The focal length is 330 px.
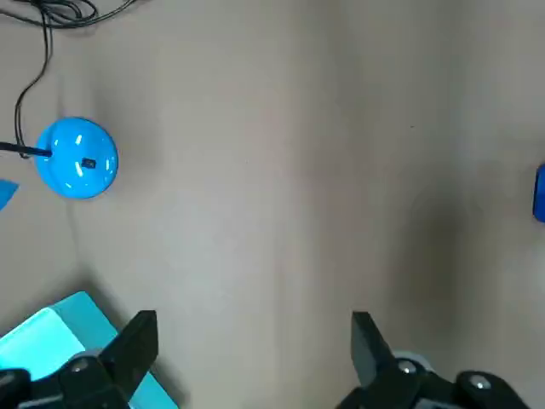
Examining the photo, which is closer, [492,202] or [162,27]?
[162,27]

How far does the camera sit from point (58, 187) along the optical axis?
581mm

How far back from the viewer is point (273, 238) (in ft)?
1.993

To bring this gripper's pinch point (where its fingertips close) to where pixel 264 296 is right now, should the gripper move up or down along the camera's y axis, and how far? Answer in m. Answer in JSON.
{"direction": "down", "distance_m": 0.114}

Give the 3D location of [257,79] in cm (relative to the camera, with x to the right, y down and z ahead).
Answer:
(-2.8, -22.5, 57.1)

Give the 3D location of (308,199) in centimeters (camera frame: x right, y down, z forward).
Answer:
(6.3, -1.7, 59.9)

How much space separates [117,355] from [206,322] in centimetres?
55.3

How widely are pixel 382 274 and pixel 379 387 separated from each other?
567mm

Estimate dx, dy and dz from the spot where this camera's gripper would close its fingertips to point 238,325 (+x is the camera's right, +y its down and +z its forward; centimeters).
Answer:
(-5.9, 17.0, 47.3)

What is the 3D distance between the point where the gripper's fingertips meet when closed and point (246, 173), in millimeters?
453

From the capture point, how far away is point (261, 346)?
2.082 feet

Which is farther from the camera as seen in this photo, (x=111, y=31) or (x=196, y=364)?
(x=196, y=364)

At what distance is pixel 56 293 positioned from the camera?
61.9cm

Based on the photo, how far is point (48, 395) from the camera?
3.63 inches

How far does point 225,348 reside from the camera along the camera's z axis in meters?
0.635

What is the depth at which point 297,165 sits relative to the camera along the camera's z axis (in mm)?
591

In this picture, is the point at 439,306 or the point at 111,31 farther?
the point at 439,306

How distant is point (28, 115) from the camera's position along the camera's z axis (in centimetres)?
57.7

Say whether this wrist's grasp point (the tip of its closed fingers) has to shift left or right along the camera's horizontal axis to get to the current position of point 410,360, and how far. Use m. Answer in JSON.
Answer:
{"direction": "right", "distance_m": 0.049}

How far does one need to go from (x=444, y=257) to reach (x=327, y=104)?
35.7cm

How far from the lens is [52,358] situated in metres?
0.572

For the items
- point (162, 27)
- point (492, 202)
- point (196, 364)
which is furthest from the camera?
point (196, 364)

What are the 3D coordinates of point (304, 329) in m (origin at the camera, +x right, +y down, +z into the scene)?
(0.058, 0.230, 0.631)

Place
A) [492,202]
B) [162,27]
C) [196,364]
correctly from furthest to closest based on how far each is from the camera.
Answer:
[196,364] → [492,202] → [162,27]

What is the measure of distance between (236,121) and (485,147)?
449 millimetres

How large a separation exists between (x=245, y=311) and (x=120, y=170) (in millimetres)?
345

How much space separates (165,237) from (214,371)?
27.9cm
